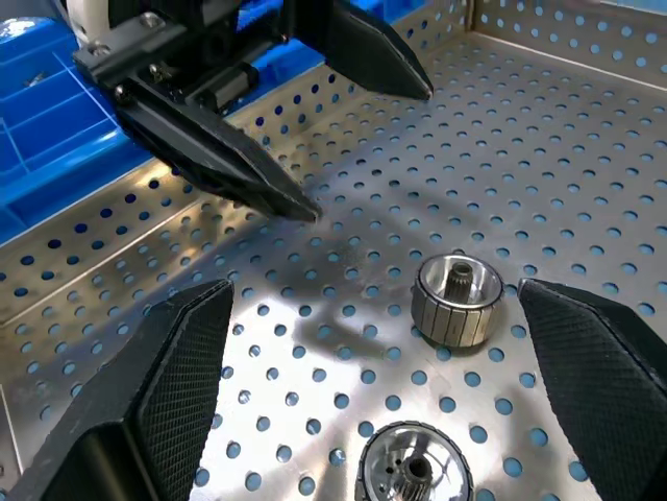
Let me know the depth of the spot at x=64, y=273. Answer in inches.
Around 9.4in.
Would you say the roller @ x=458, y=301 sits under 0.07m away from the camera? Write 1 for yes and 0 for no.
0
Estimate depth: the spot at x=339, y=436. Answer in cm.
Estimated at 16.9cm.
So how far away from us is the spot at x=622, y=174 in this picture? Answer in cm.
It's 22.9cm away.
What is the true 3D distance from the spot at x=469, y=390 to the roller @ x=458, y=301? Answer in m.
0.038m or so.
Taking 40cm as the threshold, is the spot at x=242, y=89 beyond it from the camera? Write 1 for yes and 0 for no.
0
